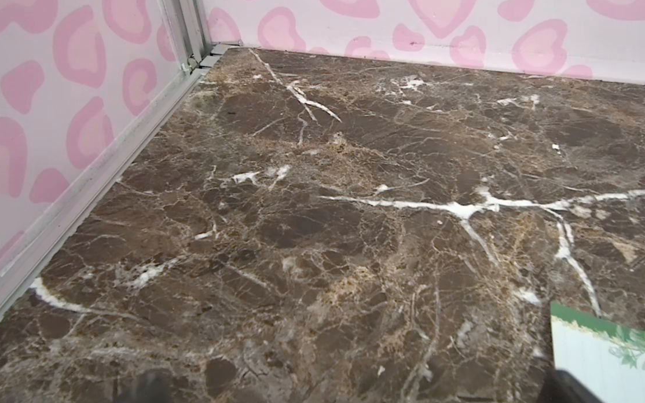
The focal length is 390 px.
- How far is the spot at pixel (608, 309) from where the picture was taken? Round it.
- ~21 cm.
- For the spot at pixel (201, 117) and the spot at pixel (223, 253), which is farther from the camera?
- The spot at pixel (201, 117).
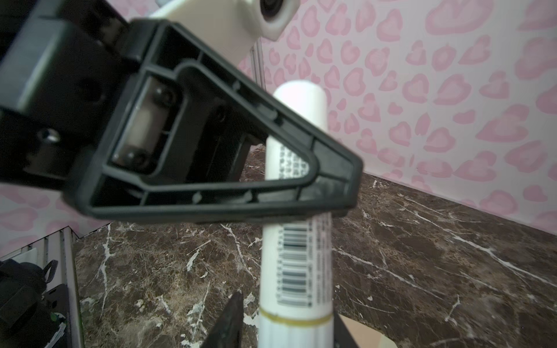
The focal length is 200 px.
- How far is the spot at pixel (459, 307) from where the picture was taken? Round it.
- ~30 cm.
- For the spot at pixel (489, 320) and the spot at pixel (370, 84), which is farther from the camera?
- The spot at pixel (370, 84).
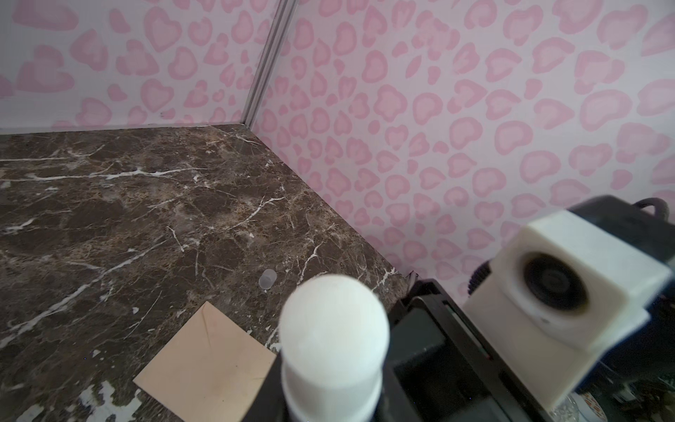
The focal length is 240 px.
- How far is the spot at pixel (266, 217) from where the picture was taken? Round it.
- ~55 cm.
- For the spot at pixel (473, 243) and the spot at pixel (56, 313), which is farther from the camera?
- The spot at pixel (473, 243).
